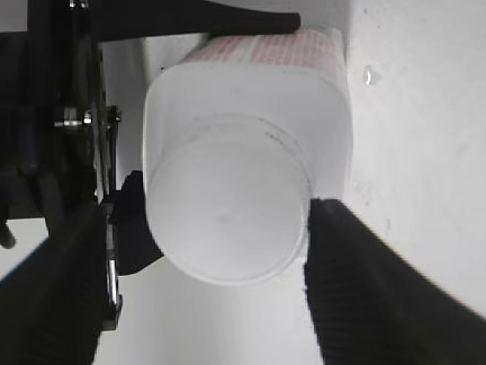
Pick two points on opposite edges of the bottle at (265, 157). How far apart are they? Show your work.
Actual size ~ 5.6 cm
Endpoints: (145, 169), (350, 150)
Size in pixels = sqrt((350 - 145)**2 + (169 - 150)**2) = 206 px
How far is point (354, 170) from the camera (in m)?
0.25
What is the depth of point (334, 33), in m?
0.22
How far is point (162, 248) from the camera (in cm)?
13.3
